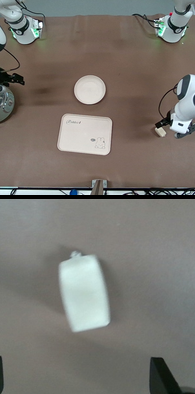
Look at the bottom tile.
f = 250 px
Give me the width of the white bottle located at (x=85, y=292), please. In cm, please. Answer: 3.9 centimeters
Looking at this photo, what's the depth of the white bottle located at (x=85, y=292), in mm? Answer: 217 millimeters
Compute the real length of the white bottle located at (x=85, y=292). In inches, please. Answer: 3.0 inches
